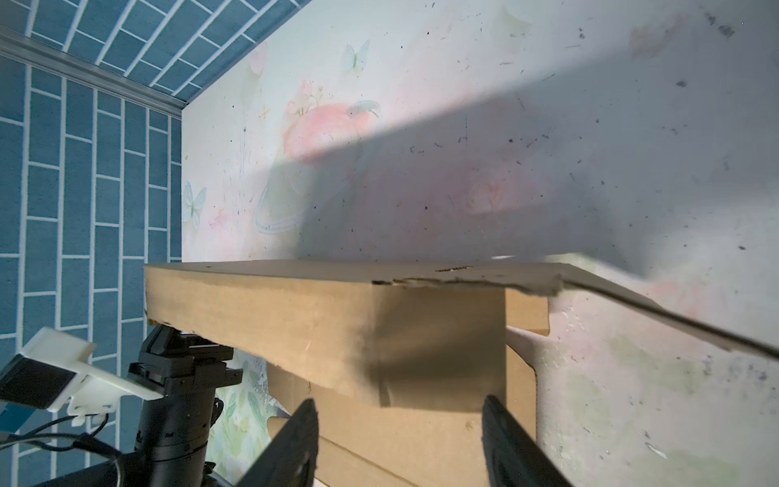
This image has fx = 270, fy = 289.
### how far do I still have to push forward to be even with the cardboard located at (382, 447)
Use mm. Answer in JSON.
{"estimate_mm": 121}

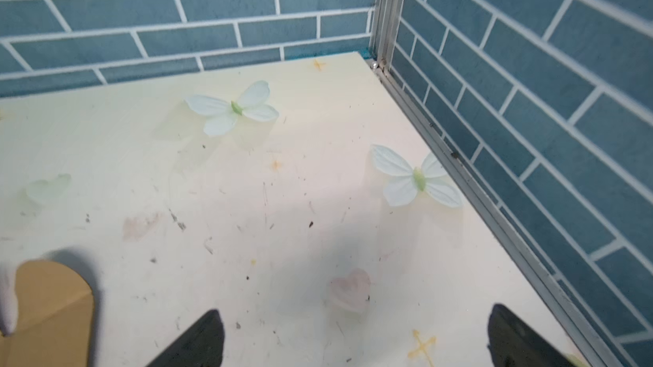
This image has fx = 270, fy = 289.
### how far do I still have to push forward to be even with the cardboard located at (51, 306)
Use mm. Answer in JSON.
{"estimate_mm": 73}

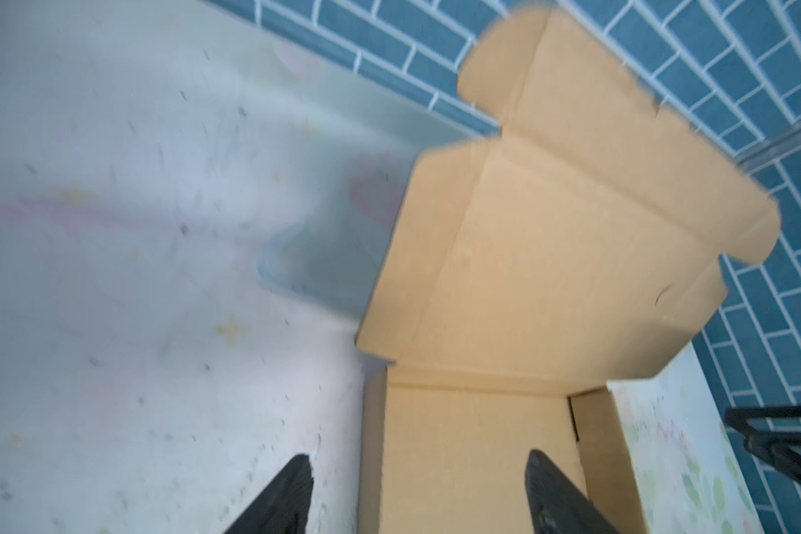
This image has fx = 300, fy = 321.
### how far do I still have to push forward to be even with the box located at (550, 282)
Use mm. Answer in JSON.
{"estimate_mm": 145}

